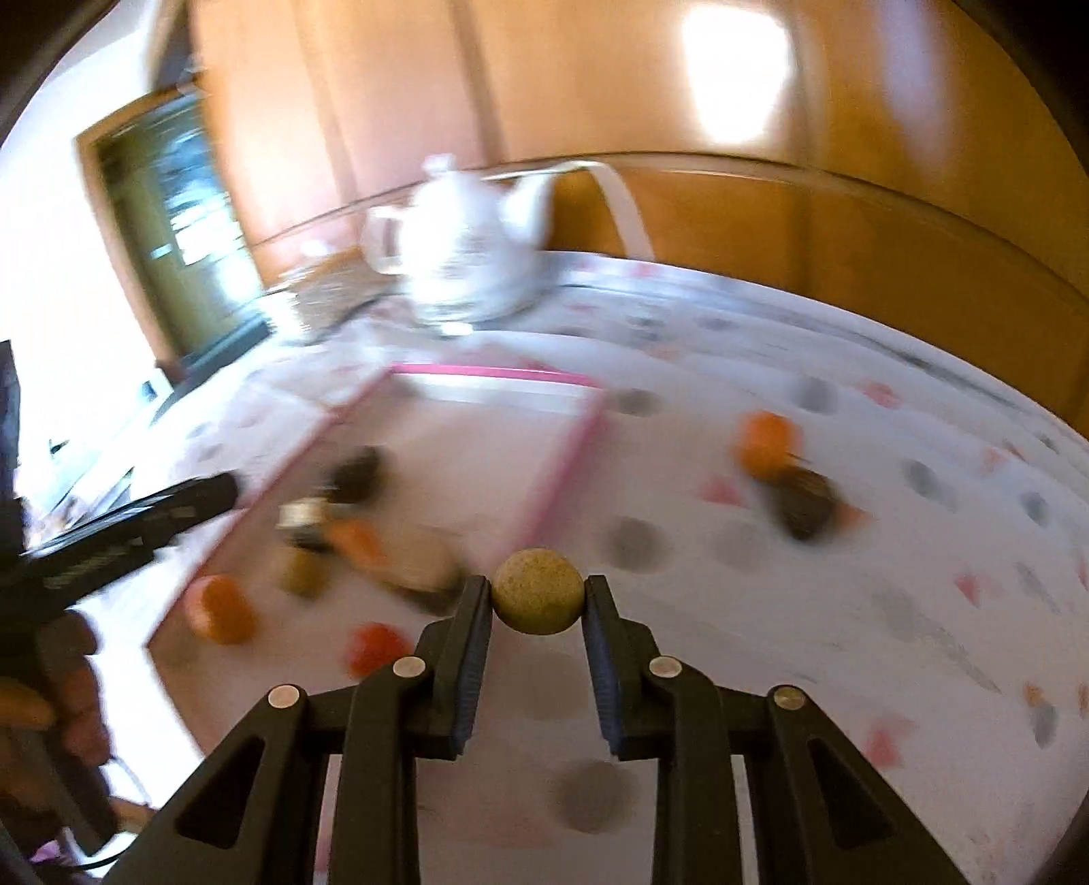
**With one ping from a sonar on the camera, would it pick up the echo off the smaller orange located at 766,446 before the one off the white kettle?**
yes

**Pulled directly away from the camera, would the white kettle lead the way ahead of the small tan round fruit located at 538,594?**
yes

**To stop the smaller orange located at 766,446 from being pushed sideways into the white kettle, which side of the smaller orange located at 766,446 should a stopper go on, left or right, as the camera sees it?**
left

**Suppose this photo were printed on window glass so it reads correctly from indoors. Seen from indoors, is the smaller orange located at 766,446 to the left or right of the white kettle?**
right

